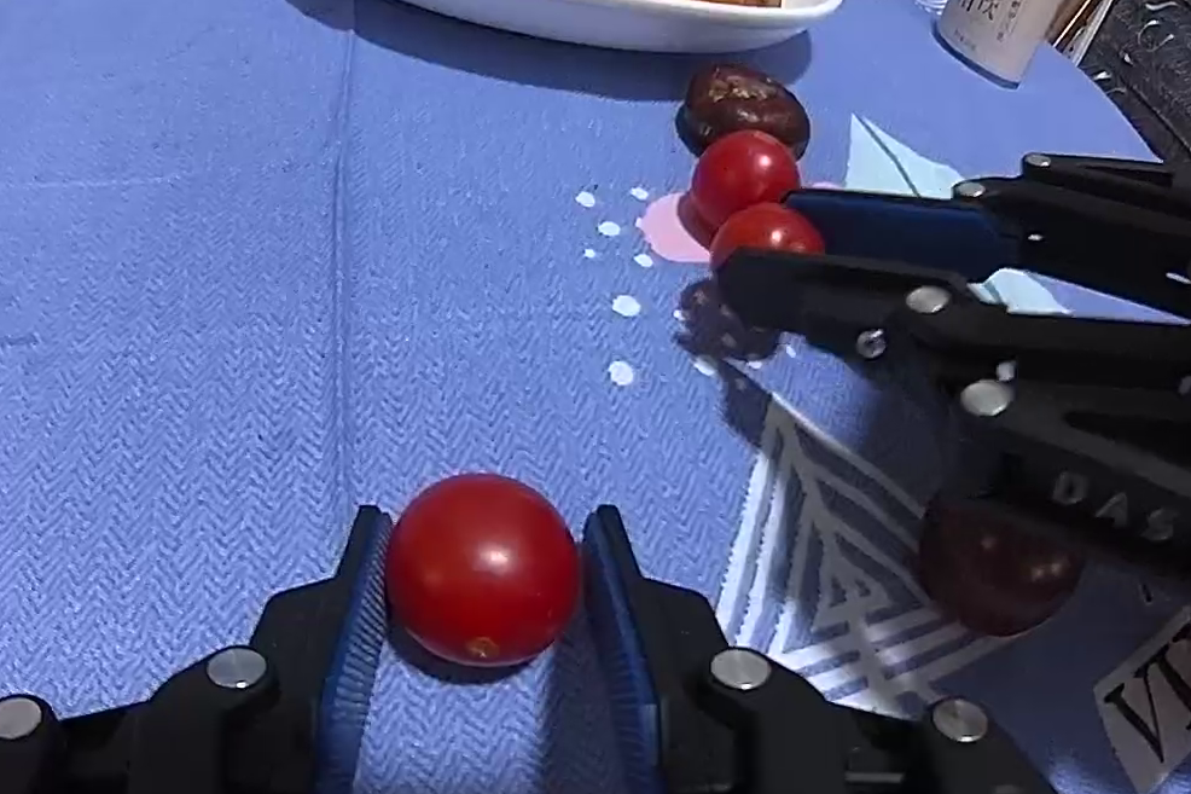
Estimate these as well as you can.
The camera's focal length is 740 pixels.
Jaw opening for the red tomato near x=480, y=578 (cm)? 2.9 cm
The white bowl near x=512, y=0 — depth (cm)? 21.0 cm
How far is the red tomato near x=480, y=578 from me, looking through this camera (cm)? 10.2 cm
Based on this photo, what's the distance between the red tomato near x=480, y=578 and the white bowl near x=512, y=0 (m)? 0.176 m
